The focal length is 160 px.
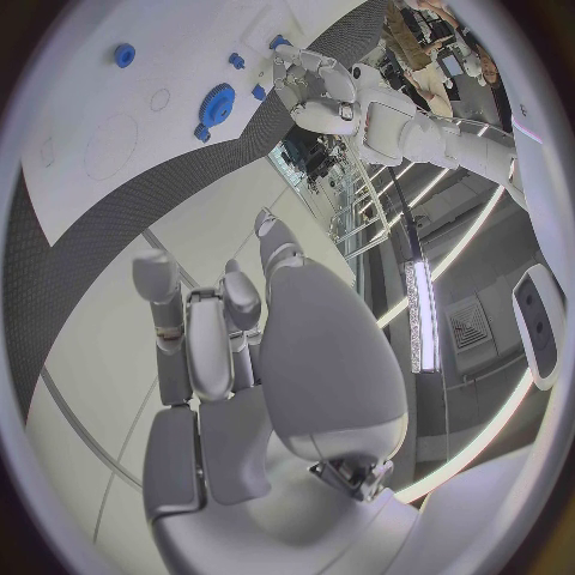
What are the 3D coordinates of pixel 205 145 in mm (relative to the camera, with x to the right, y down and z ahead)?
(-146, -217, 244)

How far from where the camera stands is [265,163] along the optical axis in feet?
4.32

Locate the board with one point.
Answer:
(108, 133)

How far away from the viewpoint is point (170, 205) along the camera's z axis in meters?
0.30

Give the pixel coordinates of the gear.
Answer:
(217, 101)

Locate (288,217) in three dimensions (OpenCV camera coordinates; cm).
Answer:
(5.4, -50.8, 141.3)

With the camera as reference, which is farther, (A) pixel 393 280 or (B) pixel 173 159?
(A) pixel 393 280

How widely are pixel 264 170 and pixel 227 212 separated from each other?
48.8 cm

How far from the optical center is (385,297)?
2545 millimetres

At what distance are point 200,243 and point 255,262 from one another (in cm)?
46.5

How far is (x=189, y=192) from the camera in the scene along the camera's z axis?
1.136 ft

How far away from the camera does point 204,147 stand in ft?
0.83

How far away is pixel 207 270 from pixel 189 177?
863 millimetres

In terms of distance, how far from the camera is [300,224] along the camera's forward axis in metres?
1.44

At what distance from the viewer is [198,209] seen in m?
1.01

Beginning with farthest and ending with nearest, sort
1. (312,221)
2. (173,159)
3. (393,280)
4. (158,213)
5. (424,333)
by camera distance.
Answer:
(393,280) → (312,221) → (424,333) → (158,213) → (173,159)

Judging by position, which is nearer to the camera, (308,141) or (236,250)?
(236,250)

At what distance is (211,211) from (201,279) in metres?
0.41

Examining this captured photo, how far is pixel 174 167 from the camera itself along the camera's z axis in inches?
8.55
